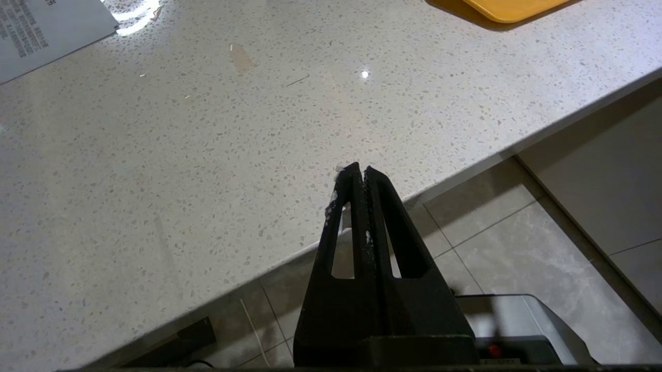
Is pixel x=250, y=341 further away from the camera than pixel x=221, y=212?
=> yes
Is the countertop at x=207, y=155 in excess of 50 centimeters from the lens?
=> no
pixel x=268, y=298 or pixel x=340, y=117 nearer to camera
=> pixel x=340, y=117
Which one is closer to the lens, pixel x=197, y=271 or pixel x=501, y=147, in this image?
=> pixel x=197, y=271
depth of pixel x=68, y=211
=> about 27.0 centimeters
